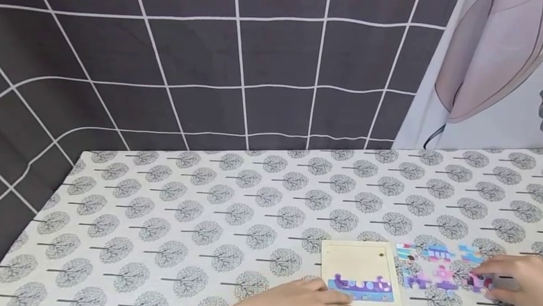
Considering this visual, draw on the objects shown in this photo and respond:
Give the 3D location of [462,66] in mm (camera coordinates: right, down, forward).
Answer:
(328, -165, 548)

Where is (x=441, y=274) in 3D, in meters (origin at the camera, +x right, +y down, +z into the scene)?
(0.249, 0.198, 0.463)

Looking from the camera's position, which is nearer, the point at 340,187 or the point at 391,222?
the point at 391,222

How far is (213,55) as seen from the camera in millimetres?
512

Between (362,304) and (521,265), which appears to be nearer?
(521,265)

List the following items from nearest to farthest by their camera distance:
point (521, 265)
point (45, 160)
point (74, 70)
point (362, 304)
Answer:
point (521, 265)
point (362, 304)
point (74, 70)
point (45, 160)

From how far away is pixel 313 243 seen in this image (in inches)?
20.37

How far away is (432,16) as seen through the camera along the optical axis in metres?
0.459

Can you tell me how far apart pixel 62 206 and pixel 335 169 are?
1.623 ft

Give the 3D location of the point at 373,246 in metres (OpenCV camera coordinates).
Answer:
(0.160, 0.164, 0.505)

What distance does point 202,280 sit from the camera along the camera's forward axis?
482mm

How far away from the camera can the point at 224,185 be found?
616 millimetres

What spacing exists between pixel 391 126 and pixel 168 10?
1.441ft

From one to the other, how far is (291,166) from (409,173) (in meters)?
0.230

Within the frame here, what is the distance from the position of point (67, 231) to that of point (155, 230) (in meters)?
0.142

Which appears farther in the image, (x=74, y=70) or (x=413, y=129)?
(x=413, y=129)

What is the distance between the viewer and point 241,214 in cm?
56.8

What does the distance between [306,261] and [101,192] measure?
15.61 inches

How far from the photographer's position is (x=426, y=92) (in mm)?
564

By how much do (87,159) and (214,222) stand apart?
0.315m

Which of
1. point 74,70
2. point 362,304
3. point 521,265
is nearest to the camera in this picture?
point 521,265

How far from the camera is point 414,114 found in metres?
0.596

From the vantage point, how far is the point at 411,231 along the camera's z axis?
52.3 centimetres
